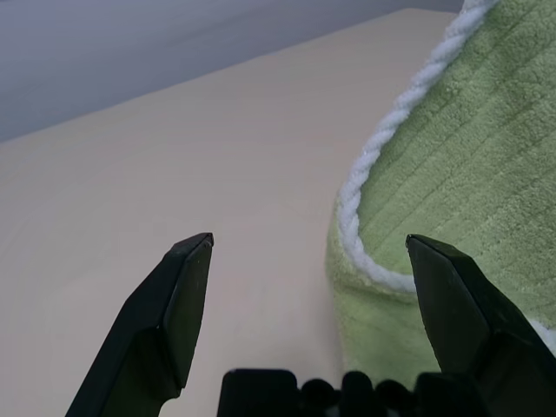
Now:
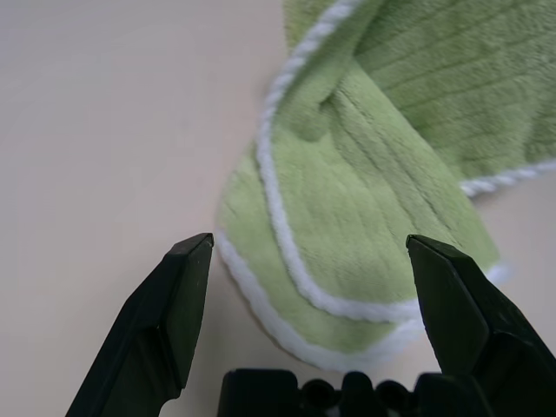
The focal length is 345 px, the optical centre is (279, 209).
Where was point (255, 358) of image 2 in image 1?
out of view
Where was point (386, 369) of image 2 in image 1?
out of view
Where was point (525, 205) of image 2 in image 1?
out of view
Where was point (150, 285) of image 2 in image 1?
on the gripper
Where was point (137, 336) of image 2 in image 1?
on the gripper
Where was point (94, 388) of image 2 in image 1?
on the gripper
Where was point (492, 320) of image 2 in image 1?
on the gripper
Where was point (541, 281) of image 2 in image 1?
out of view
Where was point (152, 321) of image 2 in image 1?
on the gripper
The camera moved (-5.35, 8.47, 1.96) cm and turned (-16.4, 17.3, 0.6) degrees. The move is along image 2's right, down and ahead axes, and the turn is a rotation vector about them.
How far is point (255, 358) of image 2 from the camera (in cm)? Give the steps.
Same point in image 1: out of view, so can't triangulate
Depth ≈ 18.1 cm
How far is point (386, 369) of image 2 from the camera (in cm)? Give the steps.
Same point in image 1: out of view, so can't triangulate
Depth ≈ 17.8 cm
